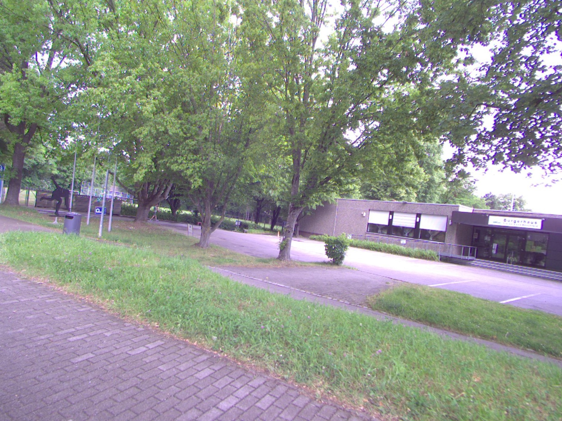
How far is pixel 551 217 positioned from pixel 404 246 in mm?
10158

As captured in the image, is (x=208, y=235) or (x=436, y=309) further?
(x=208, y=235)

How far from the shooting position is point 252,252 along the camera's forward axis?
1909 centimetres

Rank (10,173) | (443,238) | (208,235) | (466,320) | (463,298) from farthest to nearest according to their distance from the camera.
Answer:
(443,238) > (10,173) > (208,235) > (463,298) > (466,320)

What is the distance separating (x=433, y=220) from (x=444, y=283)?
579 inches

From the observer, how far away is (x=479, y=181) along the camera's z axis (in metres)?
8.70

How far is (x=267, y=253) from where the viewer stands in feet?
64.6

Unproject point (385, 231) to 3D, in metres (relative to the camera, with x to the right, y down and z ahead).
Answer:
(10.69, 2.06, 36.19)

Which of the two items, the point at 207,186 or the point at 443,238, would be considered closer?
the point at 207,186

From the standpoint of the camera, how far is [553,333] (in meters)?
8.95

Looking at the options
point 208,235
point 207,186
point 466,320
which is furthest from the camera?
point 208,235

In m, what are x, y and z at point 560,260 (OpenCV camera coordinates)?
(19.46, 3.40, 25.10)

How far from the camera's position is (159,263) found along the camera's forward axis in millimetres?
6745

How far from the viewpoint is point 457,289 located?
14.5 metres

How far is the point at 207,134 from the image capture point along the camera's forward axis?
1285 cm

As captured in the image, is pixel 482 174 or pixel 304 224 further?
pixel 304 224

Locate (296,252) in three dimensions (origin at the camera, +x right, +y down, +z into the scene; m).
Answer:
(0.97, 2.59, 22.29)

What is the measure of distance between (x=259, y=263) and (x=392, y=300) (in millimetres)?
5528

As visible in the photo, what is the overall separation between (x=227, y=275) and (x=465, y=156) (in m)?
7.31

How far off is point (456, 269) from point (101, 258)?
21.3m

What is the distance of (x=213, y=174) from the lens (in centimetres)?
1651

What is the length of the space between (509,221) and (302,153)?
669 inches

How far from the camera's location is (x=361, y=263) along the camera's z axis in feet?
66.4
